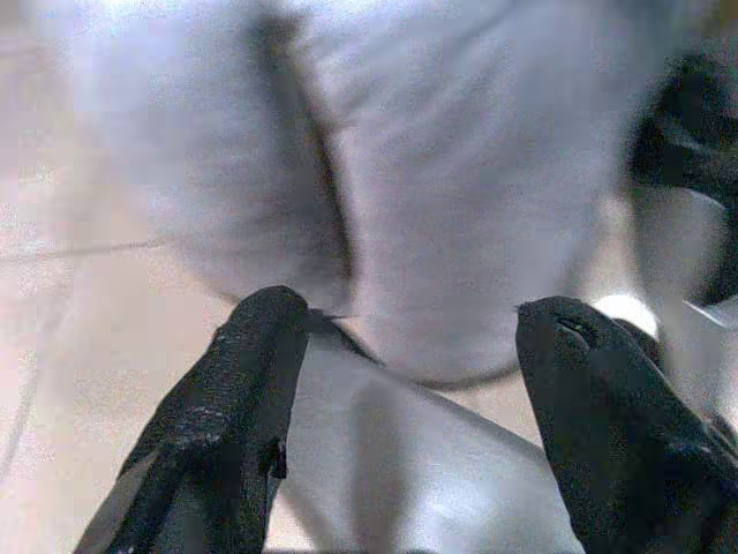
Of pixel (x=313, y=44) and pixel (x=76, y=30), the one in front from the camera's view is pixel (x=313, y=44).
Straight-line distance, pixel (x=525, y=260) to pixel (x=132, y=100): 32.5 cm.
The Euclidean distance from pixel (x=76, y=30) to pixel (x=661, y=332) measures 53.6 cm.
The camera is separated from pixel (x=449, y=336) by 45.1 cm.
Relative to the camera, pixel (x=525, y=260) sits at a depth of 36.5 cm.
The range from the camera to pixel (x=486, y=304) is 40.5 cm.
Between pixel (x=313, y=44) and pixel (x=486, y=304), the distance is 24.6 cm.
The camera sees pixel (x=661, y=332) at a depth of 42.8 cm.
